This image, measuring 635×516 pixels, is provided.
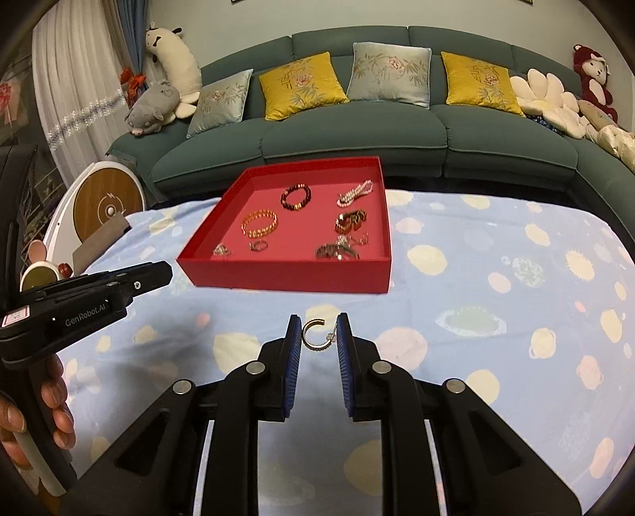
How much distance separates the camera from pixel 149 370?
204 millimetres

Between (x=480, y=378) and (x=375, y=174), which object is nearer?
(x=480, y=378)

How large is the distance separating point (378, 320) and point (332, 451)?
125mm

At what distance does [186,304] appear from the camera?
272 millimetres

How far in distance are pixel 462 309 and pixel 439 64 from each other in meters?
1.38

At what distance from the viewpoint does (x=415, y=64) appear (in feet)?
2.76

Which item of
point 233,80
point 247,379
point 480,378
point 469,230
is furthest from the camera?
point 233,80

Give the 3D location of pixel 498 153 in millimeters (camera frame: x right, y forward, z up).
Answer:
(652, 642, 374)

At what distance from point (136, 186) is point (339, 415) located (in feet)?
4.63

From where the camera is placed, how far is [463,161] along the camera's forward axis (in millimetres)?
722

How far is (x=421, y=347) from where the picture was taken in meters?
0.19

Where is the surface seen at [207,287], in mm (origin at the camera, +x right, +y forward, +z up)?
(-139, 286, -38)

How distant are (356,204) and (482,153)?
67.8 centimetres

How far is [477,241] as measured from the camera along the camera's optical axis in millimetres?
262

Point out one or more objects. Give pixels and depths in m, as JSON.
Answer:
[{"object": "blue tablecloth", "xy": [496, 357], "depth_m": 0.159}]

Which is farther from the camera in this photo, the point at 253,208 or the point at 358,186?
the point at 253,208

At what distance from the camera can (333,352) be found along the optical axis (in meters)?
0.20

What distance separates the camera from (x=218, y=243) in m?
0.34
